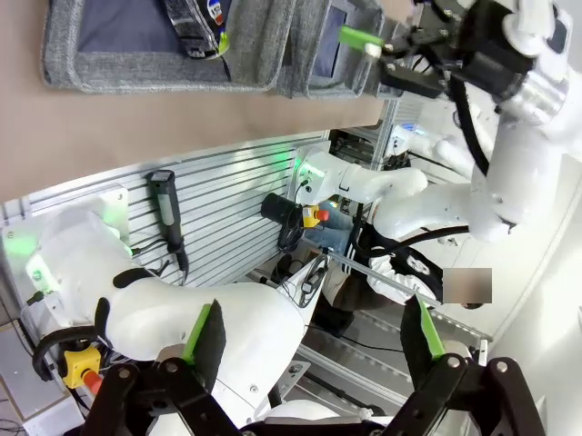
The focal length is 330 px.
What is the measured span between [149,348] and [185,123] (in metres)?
0.289

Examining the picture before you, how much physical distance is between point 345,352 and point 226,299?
3.113 meters

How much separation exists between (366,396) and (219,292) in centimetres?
292.0

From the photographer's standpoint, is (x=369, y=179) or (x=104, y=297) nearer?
(x=104, y=297)

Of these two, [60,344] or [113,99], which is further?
[60,344]

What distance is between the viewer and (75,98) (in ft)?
0.856

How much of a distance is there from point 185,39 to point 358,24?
0.476 metres

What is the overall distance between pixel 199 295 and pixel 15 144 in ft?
0.872

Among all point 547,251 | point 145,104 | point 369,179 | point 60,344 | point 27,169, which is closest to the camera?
point 27,169

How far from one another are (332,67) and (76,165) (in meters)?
0.567

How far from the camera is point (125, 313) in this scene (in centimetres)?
33.3

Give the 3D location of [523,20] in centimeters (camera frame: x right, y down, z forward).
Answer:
(17.5, -15.5, 17.1)

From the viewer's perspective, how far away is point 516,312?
3.164 metres

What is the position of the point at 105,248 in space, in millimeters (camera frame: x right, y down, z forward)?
(-269, 36, 415)

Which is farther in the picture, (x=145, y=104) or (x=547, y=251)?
(x=547, y=251)

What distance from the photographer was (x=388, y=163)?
2.207m

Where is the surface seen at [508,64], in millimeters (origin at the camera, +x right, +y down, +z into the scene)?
(185, -137, 218)

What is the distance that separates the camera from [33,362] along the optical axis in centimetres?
43.9

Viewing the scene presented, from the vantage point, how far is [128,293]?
348 mm

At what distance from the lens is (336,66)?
67.9cm

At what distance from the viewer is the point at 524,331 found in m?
2.701

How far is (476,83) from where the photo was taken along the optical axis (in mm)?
254

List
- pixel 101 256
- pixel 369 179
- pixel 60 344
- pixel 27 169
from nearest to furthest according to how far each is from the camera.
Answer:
pixel 27 169, pixel 101 256, pixel 60 344, pixel 369 179
